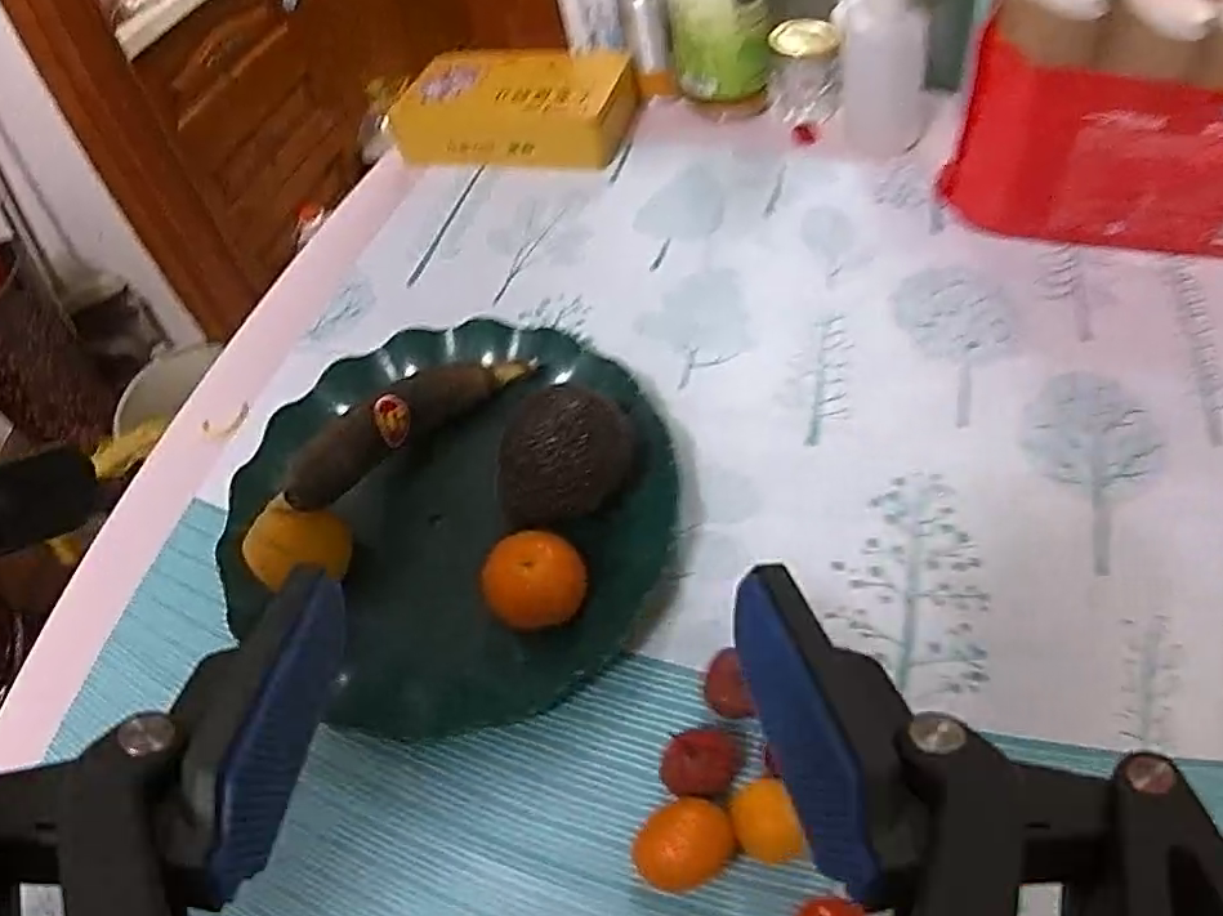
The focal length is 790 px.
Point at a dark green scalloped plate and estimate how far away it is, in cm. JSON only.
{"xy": [431, 662], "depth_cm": 34.6}
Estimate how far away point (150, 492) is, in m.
0.459
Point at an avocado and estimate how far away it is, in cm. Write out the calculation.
Location: (567, 447)
Edge pixels: (567, 384), (567, 521)
Span in the image = 521 − 384 = 137 px
Actual span ≈ 6.3 cm
Depth = focal length × actual span ÷ span in the image = 790 × 6.3 ÷ 137 = 36.3 cm
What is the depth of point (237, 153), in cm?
137.0
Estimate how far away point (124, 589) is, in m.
0.414
